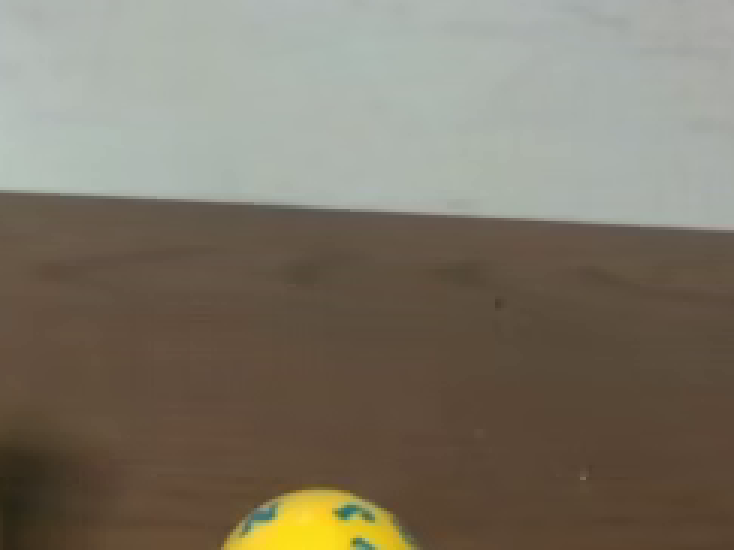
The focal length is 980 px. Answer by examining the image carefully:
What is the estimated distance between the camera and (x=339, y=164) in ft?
1.963

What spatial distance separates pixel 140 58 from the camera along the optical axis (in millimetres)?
557

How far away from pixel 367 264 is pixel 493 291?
0.232ft

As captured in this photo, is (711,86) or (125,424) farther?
(711,86)

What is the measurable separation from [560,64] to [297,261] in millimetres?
187

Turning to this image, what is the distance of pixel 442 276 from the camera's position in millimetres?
550

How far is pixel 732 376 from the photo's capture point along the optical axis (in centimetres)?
48.4

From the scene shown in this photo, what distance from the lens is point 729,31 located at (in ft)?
1.912

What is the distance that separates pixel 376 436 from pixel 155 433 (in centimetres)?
9.2

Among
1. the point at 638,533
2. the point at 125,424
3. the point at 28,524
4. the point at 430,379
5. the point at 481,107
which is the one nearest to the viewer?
the point at 28,524

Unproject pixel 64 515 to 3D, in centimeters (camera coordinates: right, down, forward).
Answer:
(-11.2, 8.9, 34.9)

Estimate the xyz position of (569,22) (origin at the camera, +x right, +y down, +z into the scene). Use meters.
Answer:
(0.110, -0.139, 0.573)

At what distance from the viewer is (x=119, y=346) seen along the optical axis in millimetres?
454

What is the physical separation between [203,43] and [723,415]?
0.332m

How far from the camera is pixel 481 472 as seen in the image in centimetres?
39.9

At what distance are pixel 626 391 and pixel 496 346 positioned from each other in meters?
0.064

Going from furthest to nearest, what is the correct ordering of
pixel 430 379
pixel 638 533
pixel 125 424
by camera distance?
pixel 430 379 → pixel 125 424 → pixel 638 533

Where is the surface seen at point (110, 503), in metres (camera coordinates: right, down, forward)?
(-0.097, 0.086, 0.357)

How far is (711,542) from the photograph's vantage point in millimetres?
376

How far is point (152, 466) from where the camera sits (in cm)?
37.8

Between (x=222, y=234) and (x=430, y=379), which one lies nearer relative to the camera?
(x=430, y=379)

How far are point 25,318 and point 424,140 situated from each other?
25.9cm

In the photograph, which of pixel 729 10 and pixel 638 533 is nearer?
pixel 638 533
